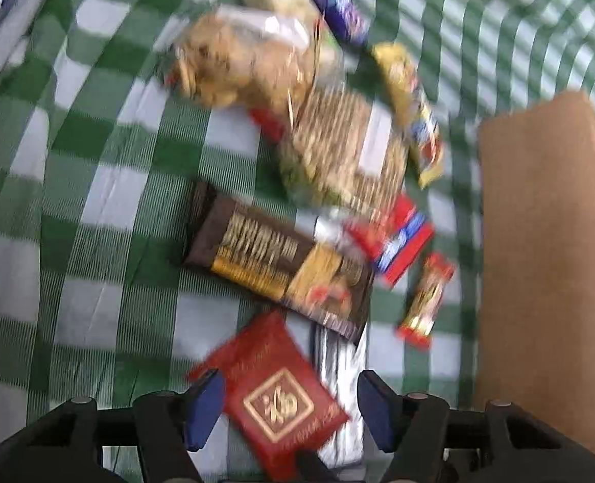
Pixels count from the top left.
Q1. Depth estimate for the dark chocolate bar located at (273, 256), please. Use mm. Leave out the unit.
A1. 197

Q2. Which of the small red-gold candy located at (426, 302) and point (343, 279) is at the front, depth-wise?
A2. point (343, 279)

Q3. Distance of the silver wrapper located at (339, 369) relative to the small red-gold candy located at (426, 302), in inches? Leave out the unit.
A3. 3.3

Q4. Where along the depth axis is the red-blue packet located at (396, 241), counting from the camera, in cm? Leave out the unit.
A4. 26.2

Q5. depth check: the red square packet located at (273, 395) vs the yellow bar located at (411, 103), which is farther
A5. yellow bar

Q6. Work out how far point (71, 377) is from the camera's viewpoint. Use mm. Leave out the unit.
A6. 145

